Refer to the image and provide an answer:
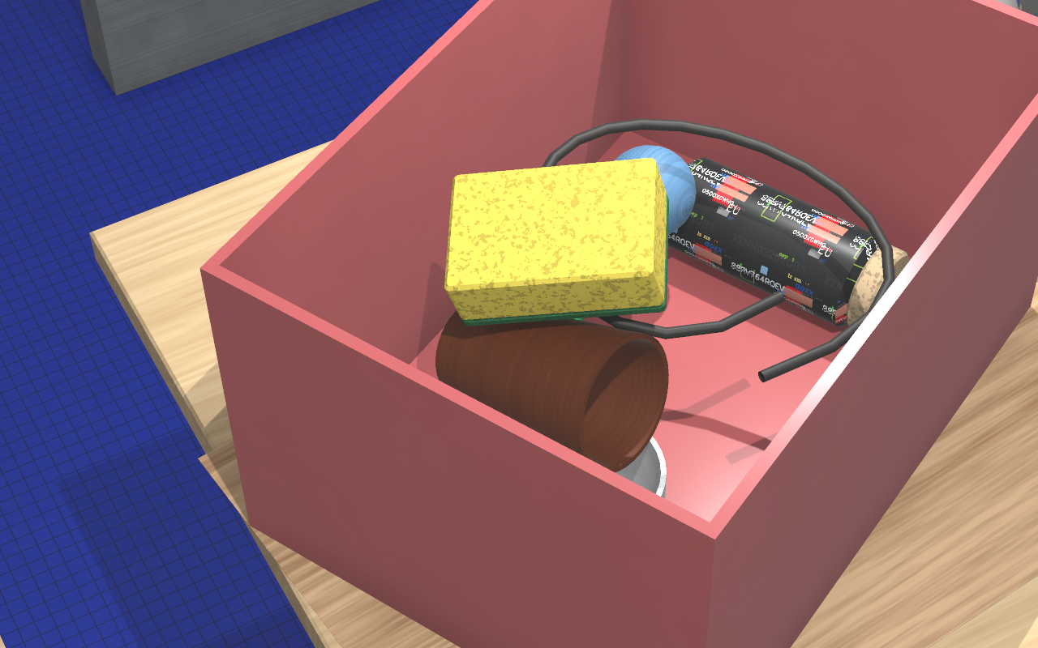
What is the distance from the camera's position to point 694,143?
4.692ft

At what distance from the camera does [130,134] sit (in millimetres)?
2634

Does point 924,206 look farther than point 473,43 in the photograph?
Yes

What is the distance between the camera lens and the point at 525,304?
1127 mm

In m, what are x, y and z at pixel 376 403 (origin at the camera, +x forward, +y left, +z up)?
(1.075, 0.070, -0.039)

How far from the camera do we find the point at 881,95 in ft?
4.271

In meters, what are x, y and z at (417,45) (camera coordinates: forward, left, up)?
(2.729, 0.127, 0.349)

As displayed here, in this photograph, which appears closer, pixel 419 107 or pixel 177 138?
pixel 419 107

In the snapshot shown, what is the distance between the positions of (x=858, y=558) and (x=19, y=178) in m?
1.597

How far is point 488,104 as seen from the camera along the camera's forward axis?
1.270m

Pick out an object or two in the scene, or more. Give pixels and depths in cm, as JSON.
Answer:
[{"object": "jar", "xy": [782, 245], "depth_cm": 131.6}, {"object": "sponge", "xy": [558, 243], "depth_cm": 111.5}]

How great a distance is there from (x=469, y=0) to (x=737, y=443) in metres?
1.587

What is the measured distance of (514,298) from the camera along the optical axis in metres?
1.123

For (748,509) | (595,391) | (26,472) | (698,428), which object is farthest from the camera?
(26,472)

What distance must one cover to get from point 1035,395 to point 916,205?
138 millimetres

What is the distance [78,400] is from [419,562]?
1276 millimetres

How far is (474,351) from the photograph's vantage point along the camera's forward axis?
3.824 feet

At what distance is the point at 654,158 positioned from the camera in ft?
4.268
